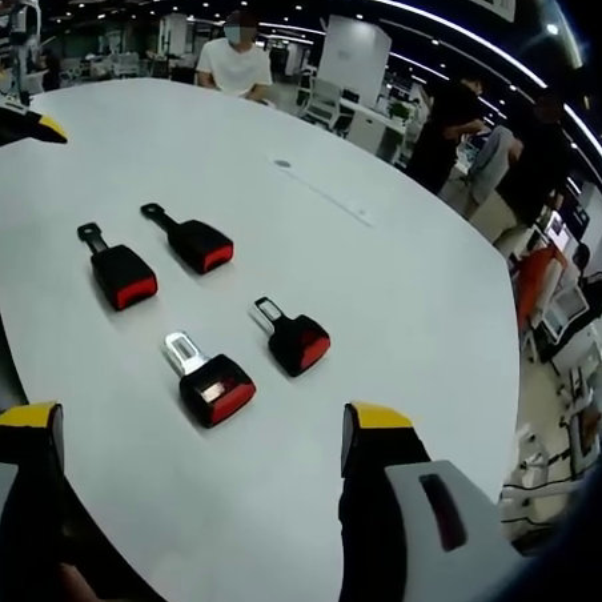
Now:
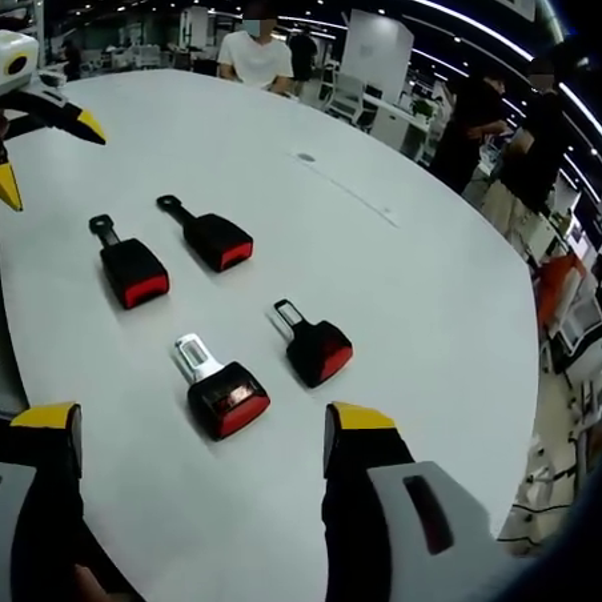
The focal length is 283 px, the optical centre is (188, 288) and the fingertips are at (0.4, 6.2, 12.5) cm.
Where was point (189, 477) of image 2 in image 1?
[182, 464]
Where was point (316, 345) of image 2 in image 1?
[295, 337]
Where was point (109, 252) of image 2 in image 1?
[99, 258]
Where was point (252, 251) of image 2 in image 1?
[233, 253]
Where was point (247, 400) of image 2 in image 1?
[235, 389]
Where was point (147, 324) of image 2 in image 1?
[137, 323]
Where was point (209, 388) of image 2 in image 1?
[199, 379]
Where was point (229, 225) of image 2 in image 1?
[210, 230]
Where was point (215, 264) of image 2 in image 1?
[198, 266]
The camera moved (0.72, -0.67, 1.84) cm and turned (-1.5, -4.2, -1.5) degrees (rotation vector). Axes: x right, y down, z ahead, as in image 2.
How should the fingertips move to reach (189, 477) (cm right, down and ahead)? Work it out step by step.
In image 1: (182, 464)
Lens distortion: too large to triangulate
Depth: about 16.9 cm
Right of the camera: about 0.1 cm
Down from the camera: about 13.4 cm
Offset = (right, down, depth) - fingertips = (0.1, 13.4, 16.9) - (0.4, 6.2, 12.5) = (-0.3, 7.2, 4.4) cm
Would closing now pinch that exact spot? no
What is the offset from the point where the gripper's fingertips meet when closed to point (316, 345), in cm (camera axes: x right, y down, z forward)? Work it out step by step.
In image 1: (295, 337)
Lens distortion: too large to triangulate
Depth: about 21.8 cm
Right of the camera: about 10.8 cm
Down from the camera: about 4.8 cm
Offset = (right, down, depth) - fingertips = (10.8, 4.8, 21.8) - (0.4, 6.2, 12.5) = (10.4, -1.4, 9.3) cm
Would closing now pinch that exact spot? no
